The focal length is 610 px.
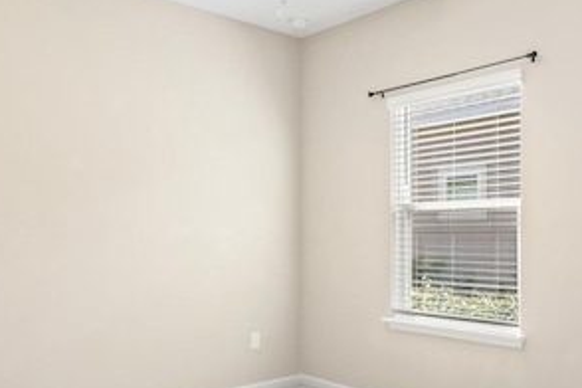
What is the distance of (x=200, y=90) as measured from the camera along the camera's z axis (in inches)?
168

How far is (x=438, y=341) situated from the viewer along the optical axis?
12.3 feet

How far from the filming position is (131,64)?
3.91 m

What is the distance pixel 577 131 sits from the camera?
3.16 metres

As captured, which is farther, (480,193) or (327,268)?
(327,268)

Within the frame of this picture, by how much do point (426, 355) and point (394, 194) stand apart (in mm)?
1069

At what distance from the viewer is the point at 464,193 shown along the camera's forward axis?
3752mm

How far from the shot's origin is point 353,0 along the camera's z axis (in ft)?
13.5

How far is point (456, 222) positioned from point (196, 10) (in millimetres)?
2251

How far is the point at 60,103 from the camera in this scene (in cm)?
359

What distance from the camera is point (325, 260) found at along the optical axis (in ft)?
15.0

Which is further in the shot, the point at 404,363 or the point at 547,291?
the point at 404,363

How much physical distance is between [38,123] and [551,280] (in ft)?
9.69

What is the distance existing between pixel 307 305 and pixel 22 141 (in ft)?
7.78

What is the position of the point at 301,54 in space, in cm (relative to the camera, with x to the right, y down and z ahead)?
(9, -110, 490)

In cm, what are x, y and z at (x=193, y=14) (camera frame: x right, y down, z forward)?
(-67, -122, 424)

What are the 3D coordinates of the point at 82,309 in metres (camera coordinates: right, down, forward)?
(-1.24, 0.70, 3.61)

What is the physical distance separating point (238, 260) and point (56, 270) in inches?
51.5

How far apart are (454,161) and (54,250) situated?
246 centimetres

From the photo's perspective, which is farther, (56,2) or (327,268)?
(327,268)

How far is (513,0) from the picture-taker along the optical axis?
11.4 feet
